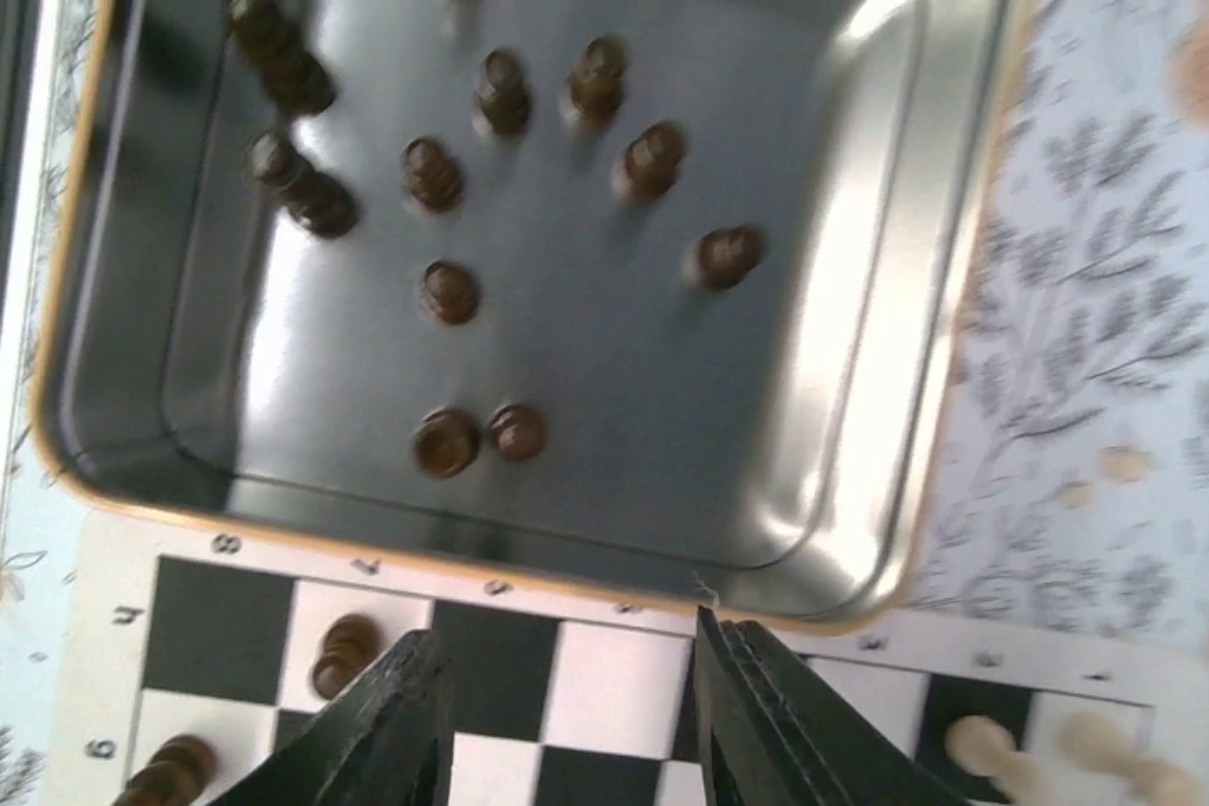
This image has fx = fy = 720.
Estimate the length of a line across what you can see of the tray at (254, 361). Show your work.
True size ≈ 18.2 cm
Edges: (73, 174), (952, 321)
Apparent size = √((952 − 73)² + (321 − 174)²) = 891 px
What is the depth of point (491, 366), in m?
0.196
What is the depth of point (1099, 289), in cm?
21.4
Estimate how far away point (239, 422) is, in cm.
19.1
